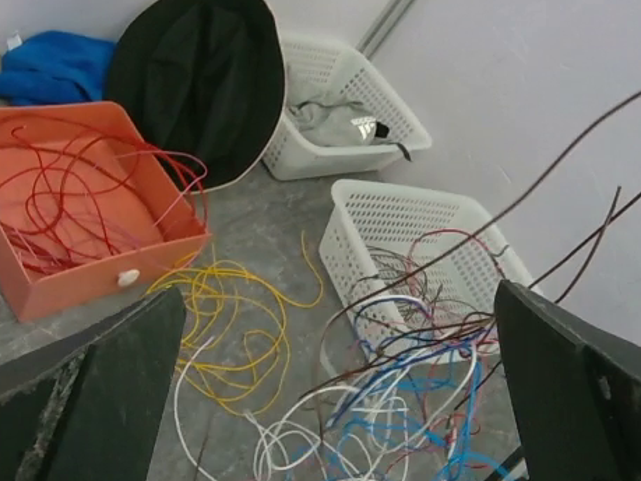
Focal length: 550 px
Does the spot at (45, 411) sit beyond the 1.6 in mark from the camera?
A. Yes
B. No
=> A
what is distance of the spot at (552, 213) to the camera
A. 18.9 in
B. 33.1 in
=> B
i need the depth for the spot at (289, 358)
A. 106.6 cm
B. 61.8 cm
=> B
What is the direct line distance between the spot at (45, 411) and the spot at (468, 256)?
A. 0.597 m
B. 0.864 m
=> B
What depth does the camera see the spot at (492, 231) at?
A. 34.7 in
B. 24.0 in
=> A
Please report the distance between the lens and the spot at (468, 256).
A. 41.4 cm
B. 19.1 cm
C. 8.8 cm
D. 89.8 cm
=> D
